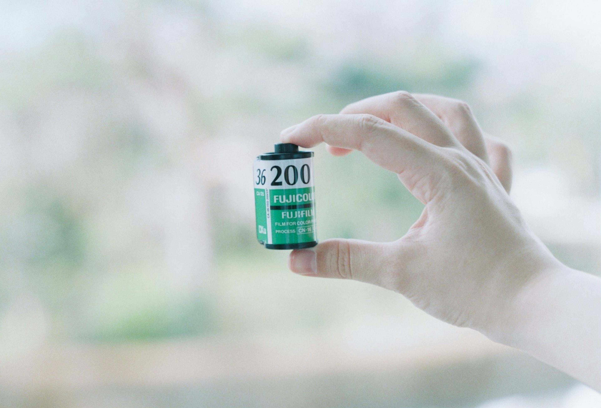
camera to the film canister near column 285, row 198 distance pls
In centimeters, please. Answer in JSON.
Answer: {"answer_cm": 29.3}
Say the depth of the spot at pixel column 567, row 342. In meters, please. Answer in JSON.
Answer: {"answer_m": 0.258}
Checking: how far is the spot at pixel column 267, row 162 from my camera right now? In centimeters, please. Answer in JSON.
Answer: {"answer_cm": 29.4}
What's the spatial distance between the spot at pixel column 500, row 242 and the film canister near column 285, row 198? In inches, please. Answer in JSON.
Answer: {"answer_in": 3.7}
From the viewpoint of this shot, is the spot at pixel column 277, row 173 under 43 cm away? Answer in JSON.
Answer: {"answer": true}
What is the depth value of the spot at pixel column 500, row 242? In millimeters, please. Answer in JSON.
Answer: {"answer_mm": 274}
